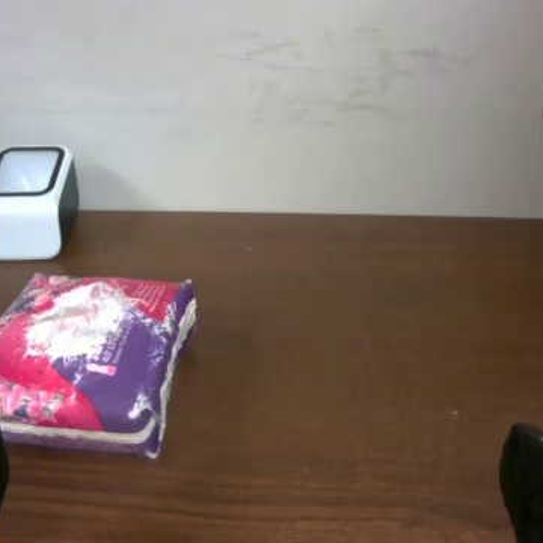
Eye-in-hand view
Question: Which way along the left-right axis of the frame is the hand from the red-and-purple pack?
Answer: right

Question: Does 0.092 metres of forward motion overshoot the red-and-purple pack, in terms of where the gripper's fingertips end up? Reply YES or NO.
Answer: NO

